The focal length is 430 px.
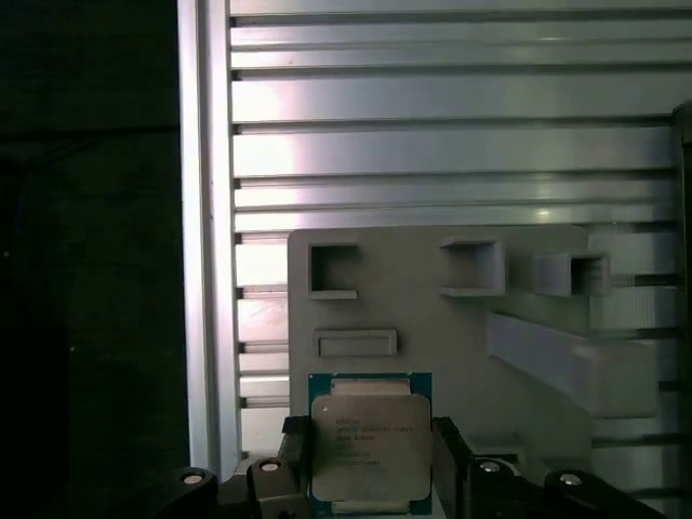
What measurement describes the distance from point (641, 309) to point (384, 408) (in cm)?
26.6

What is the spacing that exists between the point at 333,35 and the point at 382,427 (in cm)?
28.0

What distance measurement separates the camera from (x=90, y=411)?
44.50 inches

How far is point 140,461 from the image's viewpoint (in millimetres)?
1133

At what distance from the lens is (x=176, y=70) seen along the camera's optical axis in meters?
1.150

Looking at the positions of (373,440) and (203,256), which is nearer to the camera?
(373,440)

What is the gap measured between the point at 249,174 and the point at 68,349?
109.5cm

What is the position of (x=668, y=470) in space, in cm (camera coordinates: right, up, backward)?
(24.2, -15.4, -31.6)

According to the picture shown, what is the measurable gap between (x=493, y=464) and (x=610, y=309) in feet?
0.840

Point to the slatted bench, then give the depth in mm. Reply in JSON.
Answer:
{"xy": [434, 141], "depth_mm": 315}

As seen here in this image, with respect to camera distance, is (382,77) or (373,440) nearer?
(373,440)

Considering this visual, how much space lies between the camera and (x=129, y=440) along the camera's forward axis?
1.132m

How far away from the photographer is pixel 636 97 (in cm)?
31.7

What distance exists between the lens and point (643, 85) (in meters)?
0.317

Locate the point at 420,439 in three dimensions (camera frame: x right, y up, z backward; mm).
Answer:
(27, -62, -150)

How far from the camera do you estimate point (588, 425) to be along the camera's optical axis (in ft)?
1.016

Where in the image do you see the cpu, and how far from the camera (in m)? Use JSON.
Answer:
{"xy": [369, 434], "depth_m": 0.150}

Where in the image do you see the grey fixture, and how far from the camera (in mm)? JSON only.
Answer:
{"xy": [434, 324], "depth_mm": 307}

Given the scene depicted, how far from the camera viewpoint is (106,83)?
1.146 metres

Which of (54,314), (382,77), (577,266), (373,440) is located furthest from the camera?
(54,314)
